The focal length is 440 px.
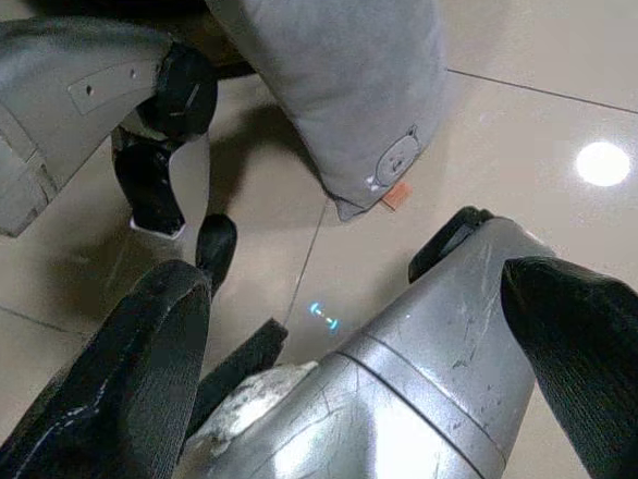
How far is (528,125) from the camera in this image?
2.002ft

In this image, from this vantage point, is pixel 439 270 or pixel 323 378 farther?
pixel 439 270

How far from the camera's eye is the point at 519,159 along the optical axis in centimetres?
59.9

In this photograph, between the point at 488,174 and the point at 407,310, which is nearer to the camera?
the point at 407,310

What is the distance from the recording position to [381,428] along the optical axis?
0.14 meters

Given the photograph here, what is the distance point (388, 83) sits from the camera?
0.48m

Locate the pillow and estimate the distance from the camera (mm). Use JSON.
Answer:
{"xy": [336, 71], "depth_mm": 438}

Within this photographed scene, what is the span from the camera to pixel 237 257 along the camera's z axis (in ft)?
2.02

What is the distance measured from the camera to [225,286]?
609 millimetres

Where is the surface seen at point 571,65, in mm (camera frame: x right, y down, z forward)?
(362, -250, 628)

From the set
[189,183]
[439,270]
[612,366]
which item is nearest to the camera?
[612,366]

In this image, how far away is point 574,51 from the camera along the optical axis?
24.90 inches

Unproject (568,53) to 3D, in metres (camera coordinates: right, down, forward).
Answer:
(0.362, -0.269, 0.632)

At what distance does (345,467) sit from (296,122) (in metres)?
0.41

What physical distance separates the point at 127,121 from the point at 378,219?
336 millimetres

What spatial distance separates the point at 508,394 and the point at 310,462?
3.11 inches

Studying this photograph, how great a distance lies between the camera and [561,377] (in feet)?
0.27

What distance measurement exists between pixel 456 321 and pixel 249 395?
0.265 feet
